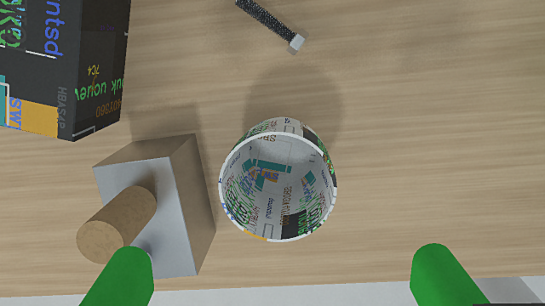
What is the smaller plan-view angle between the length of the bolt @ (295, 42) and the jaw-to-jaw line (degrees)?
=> about 36 deg
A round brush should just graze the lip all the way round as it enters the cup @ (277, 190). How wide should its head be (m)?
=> about 0.06 meters
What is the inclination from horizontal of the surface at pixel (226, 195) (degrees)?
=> about 89 deg
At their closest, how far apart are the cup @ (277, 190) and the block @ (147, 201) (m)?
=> about 0.03 meters
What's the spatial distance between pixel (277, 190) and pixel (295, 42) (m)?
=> about 0.11 meters
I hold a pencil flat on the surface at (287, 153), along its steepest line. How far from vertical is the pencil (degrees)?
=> about 90 deg
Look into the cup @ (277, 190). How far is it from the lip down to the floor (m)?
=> about 0.07 meters
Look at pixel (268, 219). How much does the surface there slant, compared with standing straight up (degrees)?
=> about 2 deg
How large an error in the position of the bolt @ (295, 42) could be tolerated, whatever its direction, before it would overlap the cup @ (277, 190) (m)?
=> about 0.04 meters
